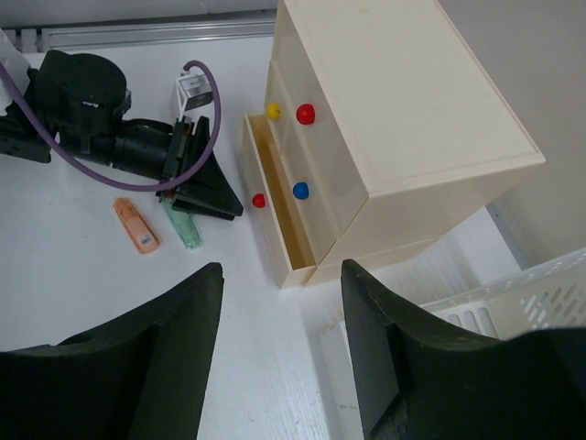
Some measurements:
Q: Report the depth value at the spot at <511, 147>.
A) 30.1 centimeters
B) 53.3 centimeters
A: A
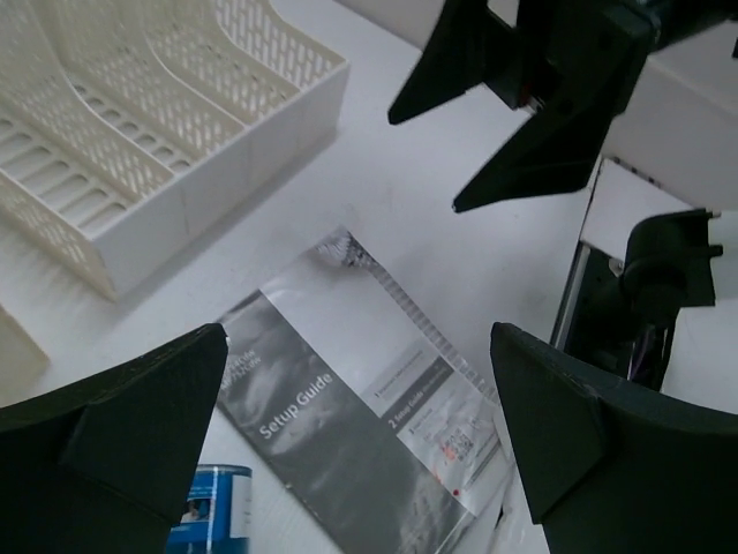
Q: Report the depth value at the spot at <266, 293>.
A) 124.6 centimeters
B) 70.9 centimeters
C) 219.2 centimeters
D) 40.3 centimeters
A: D
